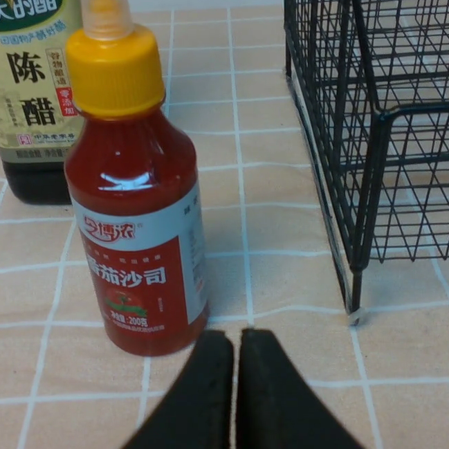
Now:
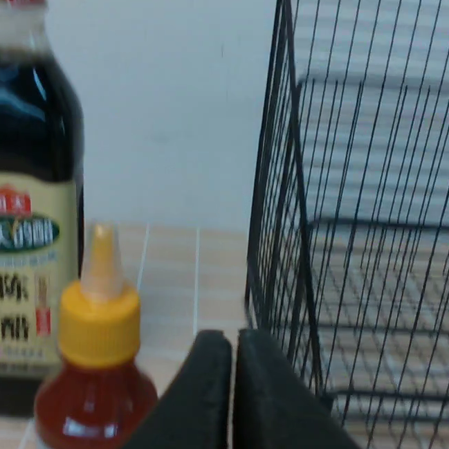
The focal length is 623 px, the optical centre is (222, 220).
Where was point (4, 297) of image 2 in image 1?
[19, 78]
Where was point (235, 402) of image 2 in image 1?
on the gripper
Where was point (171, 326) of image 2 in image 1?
[209, 106]
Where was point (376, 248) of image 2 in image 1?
[430, 1]
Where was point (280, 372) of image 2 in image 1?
on the gripper
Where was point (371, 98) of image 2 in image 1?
out of view
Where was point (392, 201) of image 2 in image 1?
out of view
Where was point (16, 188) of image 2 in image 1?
out of view
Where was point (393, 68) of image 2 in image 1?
out of view
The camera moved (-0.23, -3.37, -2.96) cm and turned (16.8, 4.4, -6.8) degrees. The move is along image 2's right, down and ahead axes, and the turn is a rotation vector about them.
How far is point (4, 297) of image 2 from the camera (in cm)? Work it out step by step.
Same point in image 1: (19, 78)
Lens distortion: small
With the camera's turn undone = (19, 78) rotated by (-16.8, -4.4, 6.8) degrees = (-21, 236)
Disparity in y = 236 - 297 = -61 px
Pixels from centre = 236 - 220 = 16 px
Depth = (focal length · move down - pixels from centre · move ahead) / disparity = (623 · (-3.37) - 16 · (-2.96)) / (-61) = (-2099.51 - (-47.36)) / (-61) = -2052.15 / (-61) = 33.6 cm
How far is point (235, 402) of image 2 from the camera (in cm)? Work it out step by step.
Same point in image 1: it moves with the camera, so can't triangulate
Depth ≈ 10.6 cm
